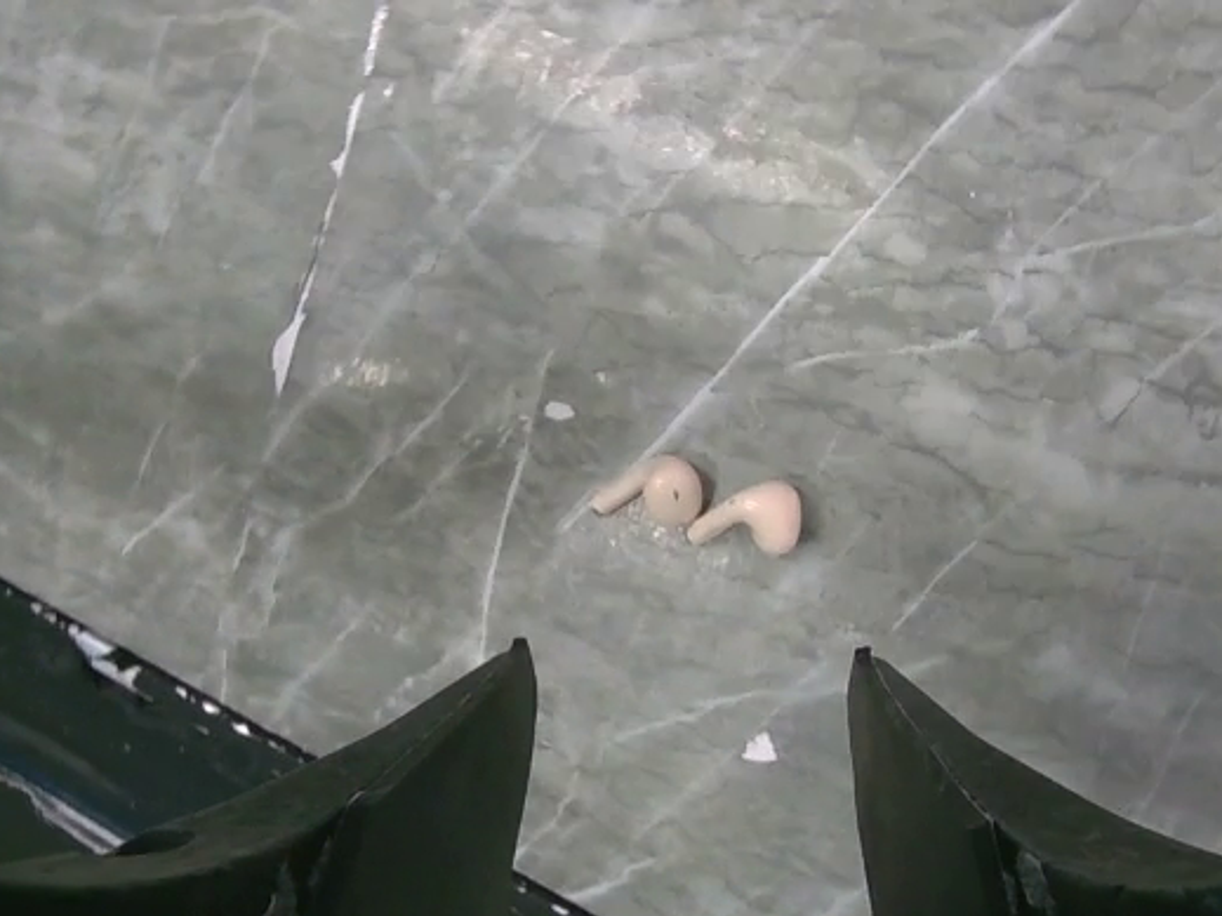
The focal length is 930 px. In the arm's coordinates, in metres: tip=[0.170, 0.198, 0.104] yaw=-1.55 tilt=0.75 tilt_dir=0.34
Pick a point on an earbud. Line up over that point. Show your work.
Earbud: pixel (768, 507)
Where the gripper would land: (809, 570)
Gap right in the image ≈ -0.009 m
Gap up in the image ≈ 0.018 m
Image right, in the arm's axes = (cos(yaw), sin(yaw)) = (cos(-1.55), sin(-1.55)) = (0.021, -1.000)
Image up, in the arm's axes = (-sin(yaw), cos(yaw)) = (1.000, 0.021)
Move = gap right × image right + gap up × image up = -0.009 × (0.021, -1.000) + 0.018 × (1.000, 0.021) = (0.018, 0.009) m
Goal = tip + move = (0.170, 0.198) + (0.018, 0.009) = (0.188, 0.207) m
Length of the move = √(0.018² + 0.009²) = 0.02012 m
Lined up to begin with (within 0.02 m)? 0.02012 ≥ 0.02, so no
